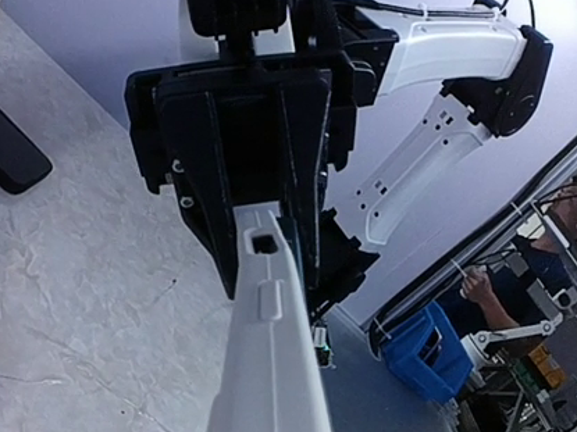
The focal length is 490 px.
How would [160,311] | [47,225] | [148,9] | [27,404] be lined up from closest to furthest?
[27,404] < [47,225] < [160,311] < [148,9]

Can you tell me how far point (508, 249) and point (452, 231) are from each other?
11.1 centimetres

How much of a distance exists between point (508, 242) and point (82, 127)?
2.310ft

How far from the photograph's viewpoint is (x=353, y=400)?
24.11 inches

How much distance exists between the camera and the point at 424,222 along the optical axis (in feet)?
2.68

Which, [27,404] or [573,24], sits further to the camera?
[573,24]

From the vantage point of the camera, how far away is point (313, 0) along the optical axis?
270 mm

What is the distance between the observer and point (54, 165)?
0.45m

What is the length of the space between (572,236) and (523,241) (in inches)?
5.17

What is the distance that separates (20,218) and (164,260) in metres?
0.18

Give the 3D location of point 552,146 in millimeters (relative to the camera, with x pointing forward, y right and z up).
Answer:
(773, 464, 124)

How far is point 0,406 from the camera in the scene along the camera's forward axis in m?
0.22

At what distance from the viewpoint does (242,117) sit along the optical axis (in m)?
0.20

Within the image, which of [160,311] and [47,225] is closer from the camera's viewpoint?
[47,225]

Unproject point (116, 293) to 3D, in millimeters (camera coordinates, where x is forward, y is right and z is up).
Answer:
(387, -143, -64)

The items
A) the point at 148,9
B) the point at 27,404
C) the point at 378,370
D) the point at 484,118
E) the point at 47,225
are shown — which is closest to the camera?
the point at 27,404

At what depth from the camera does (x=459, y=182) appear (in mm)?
793

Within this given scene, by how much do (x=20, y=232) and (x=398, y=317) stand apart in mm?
679

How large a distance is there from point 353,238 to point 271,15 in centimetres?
44.1

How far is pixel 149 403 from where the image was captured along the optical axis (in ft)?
1.06

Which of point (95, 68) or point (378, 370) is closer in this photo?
point (95, 68)

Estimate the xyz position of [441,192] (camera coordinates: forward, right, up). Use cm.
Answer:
(79.8, 25.6, 4.0)

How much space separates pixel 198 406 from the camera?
366 mm
